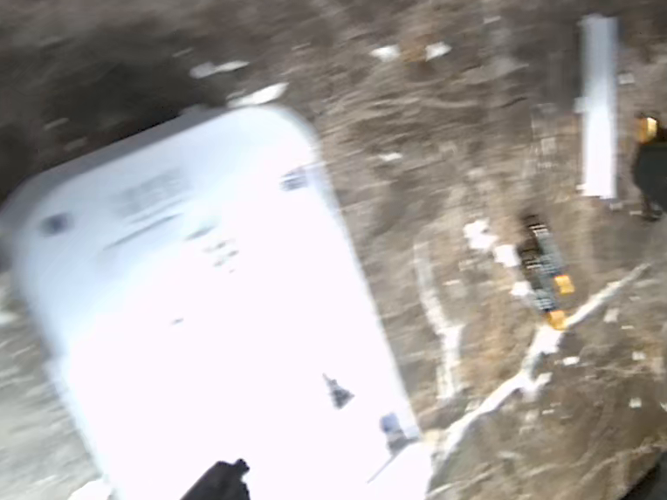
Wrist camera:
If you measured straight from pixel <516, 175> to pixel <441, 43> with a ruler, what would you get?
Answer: Approximately 2.9in.
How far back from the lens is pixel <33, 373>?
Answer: Roughly 7.5in from the viewpoint.
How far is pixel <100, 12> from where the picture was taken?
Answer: Roughly 7.3in from the viewpoint.
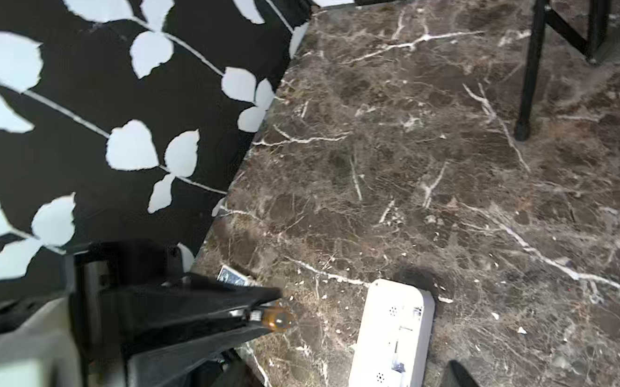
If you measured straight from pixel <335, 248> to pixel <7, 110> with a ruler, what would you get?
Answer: Approximately 22.1in.
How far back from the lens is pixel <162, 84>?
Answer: Roughly 26.8in from the viewpoint.
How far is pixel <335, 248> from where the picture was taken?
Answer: Roughly 20.3in from the viewpoint.
